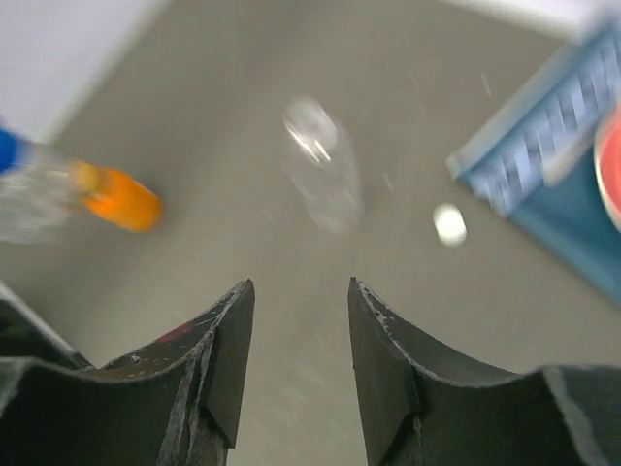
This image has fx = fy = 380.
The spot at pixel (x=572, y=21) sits 51.0 cm from the camera.
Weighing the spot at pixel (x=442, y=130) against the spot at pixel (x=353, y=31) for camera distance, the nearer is the spot at pixel (x=442, y=130).
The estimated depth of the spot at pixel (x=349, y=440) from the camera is 40.7 cm.
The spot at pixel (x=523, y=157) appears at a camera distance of 46.0 cm.
